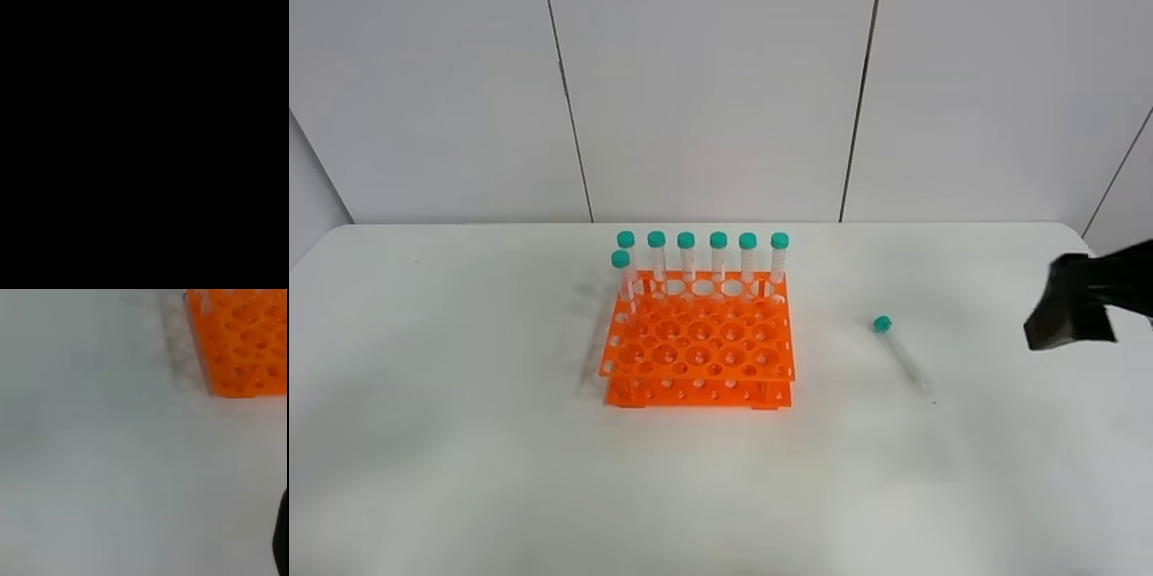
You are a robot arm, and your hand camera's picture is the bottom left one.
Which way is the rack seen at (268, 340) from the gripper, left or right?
For the rack seen at (268, 340), it's right.
